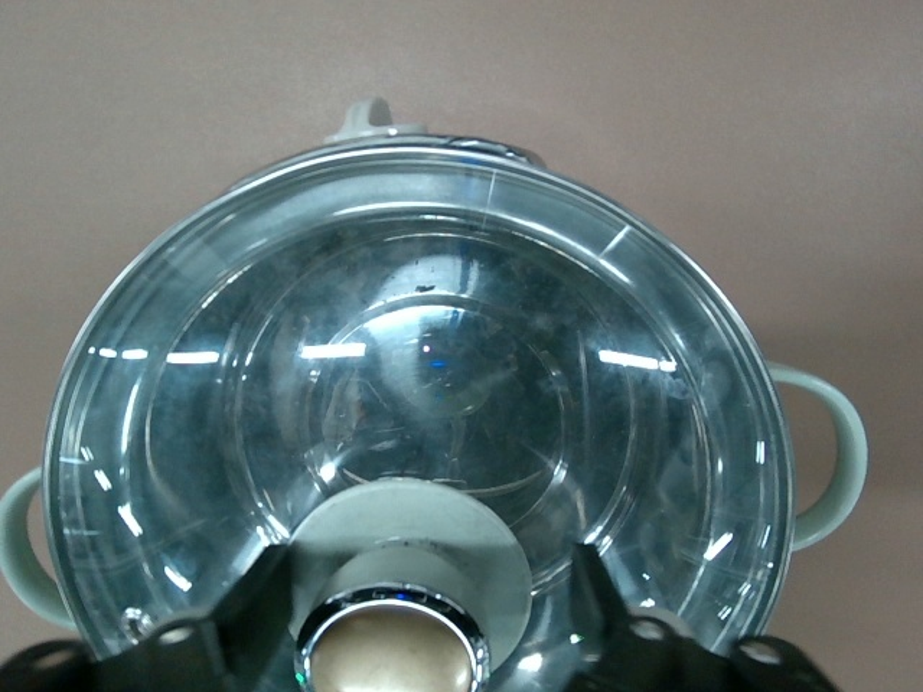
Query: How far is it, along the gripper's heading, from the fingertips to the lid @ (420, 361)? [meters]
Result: 0.02 meters more.
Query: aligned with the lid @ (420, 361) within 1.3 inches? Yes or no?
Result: no
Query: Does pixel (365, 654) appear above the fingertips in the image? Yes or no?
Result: No.
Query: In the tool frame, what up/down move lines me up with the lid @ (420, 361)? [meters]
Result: Go 0.06 meters up.
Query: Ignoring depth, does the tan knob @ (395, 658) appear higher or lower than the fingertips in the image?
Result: In the image, the tan knob @ (395, 658) appears lower than the fingertips.
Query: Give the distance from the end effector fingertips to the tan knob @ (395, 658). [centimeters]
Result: Approximately 4 centimeters.
